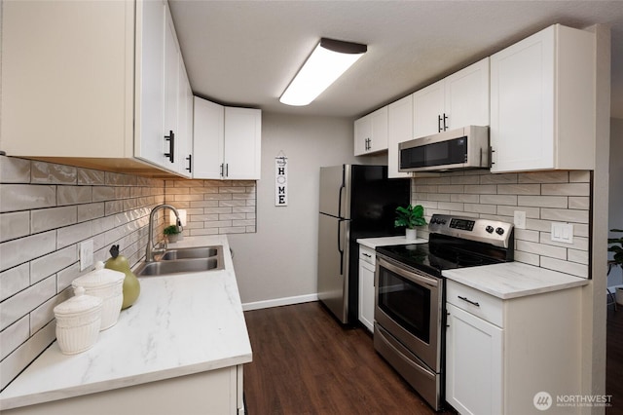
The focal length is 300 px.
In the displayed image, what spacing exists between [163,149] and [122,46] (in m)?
0.46

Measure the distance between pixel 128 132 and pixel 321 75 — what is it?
1604 millimetres

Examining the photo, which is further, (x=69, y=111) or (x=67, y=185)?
(x=67, y=185)

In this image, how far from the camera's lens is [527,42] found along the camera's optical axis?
1667 millimetres

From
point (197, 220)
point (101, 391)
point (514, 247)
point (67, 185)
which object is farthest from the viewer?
point (197, 220)

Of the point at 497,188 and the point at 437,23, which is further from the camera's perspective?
the point at 497,188

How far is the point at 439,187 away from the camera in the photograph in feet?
9.18

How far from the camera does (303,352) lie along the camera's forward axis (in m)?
2.62

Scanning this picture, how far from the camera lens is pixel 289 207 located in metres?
3.62

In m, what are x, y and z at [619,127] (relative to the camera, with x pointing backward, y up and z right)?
(-3.81, 1.04, 3.97)

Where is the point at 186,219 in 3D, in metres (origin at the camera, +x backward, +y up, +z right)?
(-3.21, -0.13, -1.36)

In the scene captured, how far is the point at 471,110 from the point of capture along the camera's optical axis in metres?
2.03

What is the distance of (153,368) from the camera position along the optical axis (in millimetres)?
877

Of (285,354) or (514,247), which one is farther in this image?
(285,354)

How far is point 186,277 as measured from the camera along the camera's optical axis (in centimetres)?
177

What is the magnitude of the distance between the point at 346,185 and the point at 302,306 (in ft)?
5.37

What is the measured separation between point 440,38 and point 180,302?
6.74ft

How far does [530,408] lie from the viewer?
1.59 meters

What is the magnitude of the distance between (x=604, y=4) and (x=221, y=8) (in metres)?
1.88

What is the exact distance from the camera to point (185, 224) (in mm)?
3188

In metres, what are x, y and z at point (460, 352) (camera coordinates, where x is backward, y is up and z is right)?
(-1.76, -0.86, 0.89)

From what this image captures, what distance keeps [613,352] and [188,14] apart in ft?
13.4

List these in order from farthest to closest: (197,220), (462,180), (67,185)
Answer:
(197,220), (462,180), (67,185)
